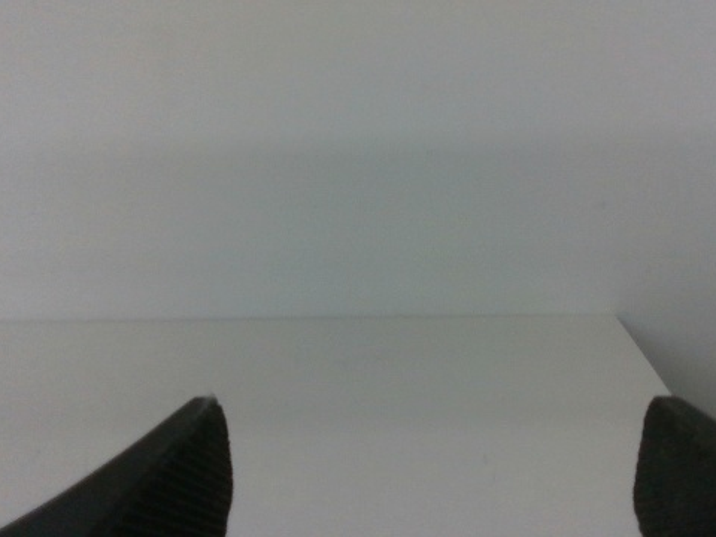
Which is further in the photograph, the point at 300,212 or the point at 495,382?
the point at 300,212

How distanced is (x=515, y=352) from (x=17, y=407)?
413mm

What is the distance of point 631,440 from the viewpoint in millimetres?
472

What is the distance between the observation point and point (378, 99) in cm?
59.5

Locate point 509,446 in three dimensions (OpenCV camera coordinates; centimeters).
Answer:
(10.7, 12.5, 47.0)

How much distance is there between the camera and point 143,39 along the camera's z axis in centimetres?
58.4

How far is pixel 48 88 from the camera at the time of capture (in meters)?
0.602

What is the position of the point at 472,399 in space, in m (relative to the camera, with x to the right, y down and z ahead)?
(0.090, 0.103, 0.530)

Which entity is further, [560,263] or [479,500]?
[560,263]

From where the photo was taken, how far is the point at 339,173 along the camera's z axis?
2.036ft

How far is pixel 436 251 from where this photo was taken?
0.645 metres

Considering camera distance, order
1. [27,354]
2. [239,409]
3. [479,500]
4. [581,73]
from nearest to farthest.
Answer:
[479,500], [239,409], [581,73], [27,354]

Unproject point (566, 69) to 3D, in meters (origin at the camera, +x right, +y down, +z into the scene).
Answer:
(0.181, -0.173, 0.581)

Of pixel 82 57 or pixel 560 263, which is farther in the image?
pixel 560 263

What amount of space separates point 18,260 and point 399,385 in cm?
38.7

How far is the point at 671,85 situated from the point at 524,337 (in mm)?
259

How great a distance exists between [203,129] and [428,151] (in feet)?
0.663

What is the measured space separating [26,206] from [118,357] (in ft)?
0.548

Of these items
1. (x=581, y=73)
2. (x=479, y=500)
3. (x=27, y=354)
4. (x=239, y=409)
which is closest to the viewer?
(x=479, y=500)

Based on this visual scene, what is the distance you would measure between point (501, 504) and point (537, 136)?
13.16 inches

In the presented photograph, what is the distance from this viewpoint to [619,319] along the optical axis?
666 millimetres

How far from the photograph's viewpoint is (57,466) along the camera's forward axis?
46.9 cm

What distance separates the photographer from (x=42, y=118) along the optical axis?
2.006ft
